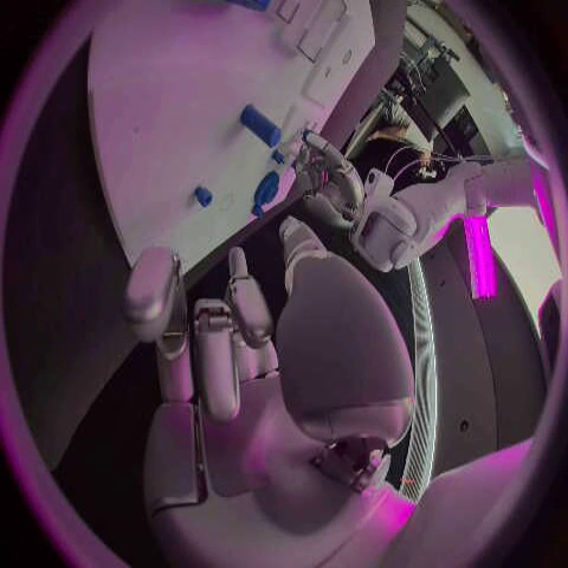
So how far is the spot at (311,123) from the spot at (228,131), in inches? 7.5 in
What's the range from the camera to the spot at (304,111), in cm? 18.3 cm
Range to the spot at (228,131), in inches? 4.4 in
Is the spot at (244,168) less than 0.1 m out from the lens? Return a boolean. false
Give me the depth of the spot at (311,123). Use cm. 22.3 cm
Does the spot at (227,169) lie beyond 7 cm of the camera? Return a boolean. true
